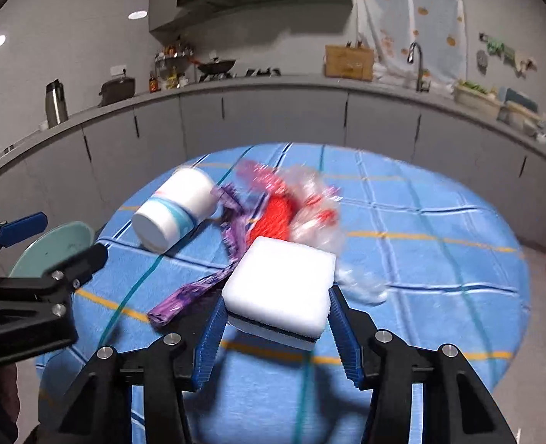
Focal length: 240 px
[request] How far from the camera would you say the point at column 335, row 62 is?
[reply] 56.5 inches
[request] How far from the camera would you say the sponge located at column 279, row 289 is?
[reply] 4.6 inches
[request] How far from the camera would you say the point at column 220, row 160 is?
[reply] 17.7 inches
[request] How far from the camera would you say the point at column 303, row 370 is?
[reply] 5.2 inches
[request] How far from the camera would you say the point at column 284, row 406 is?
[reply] 4.3 inches
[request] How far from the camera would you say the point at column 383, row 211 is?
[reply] 11.9 inches
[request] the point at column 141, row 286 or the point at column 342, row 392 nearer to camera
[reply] The point at column 342, row 392
